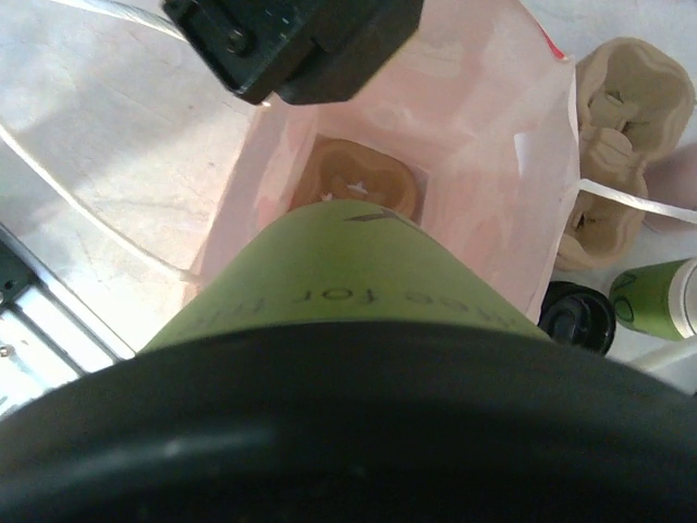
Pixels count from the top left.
Hey, which is nearer the camera, the spot at pixel x=219, y=77 or the brown cup carrier at x=354, y=180? Return JSON. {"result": "spot at pixel x=219, y=77"}
Find the distance between the lidless green cup at x=653, y=300 and the camera. [m] Return JSON. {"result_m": 0.379}
Is the spot at pixel x=26, y=269 less than 0.92 m from the camera? Return JSON. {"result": true}
what depth is the loose black lid at x=576, y=316 at
[m] Return JSON. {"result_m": 0.421}
Looking at this photo, what's the depth of the spot at pixel x=640, y=122, in m? Return JSON. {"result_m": 0.413}
